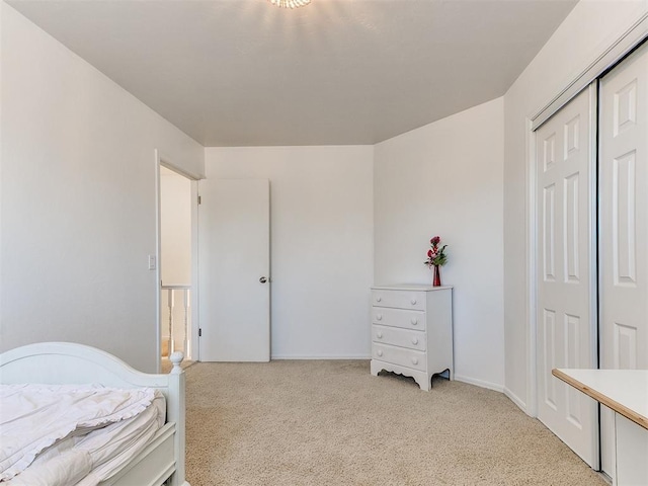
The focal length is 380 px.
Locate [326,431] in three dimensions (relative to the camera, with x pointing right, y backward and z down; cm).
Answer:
(2, -227, 114)

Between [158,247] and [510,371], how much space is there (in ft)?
9.47

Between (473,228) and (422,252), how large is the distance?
21.7 inches

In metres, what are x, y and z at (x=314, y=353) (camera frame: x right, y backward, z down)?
(-0.10, -4.05, 1.19)

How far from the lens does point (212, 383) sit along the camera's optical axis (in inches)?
127

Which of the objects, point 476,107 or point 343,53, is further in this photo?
point 476,107

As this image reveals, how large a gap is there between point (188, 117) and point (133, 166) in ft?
2.45

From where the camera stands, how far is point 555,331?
2174mm

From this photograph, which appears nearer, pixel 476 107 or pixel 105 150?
pixel 105 150

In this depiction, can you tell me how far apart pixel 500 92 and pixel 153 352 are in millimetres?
3316

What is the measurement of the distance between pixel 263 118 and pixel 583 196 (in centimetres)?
246

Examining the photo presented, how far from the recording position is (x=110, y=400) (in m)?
1.24

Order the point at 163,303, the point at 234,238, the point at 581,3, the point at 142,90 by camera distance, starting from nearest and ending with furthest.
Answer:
the point at 581,3
the point at 142,90
the point at 234,238
the point at 163,303

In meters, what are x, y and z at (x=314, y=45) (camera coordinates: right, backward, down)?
(-0.05, -2.16, -1.13)

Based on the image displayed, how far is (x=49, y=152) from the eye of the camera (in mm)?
2004

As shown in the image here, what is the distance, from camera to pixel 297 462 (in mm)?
1935

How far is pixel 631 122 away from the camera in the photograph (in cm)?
159

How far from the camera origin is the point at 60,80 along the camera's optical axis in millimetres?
2088

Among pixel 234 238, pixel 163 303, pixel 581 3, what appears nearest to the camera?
pixel 581 3

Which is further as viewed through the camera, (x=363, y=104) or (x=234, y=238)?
(x=234, y=238)

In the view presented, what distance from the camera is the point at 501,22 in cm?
196

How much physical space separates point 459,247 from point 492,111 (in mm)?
1122

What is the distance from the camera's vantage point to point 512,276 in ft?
8.96
